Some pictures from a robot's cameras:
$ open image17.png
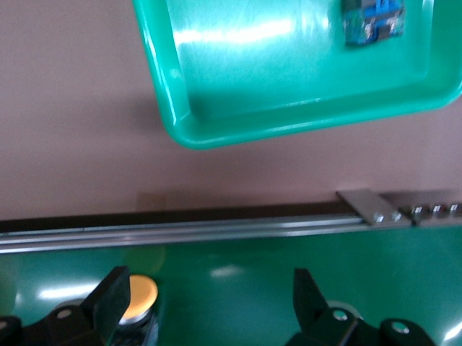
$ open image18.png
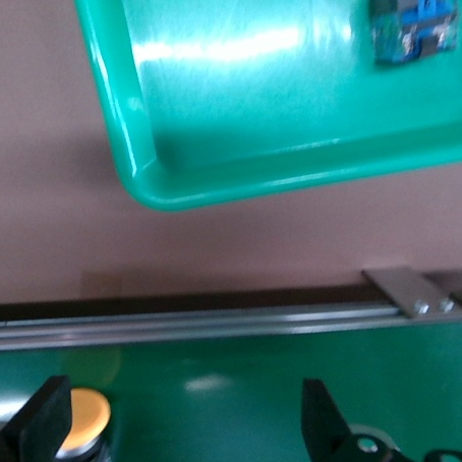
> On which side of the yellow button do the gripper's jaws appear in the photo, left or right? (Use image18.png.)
Right
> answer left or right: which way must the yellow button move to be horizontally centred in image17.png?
Right
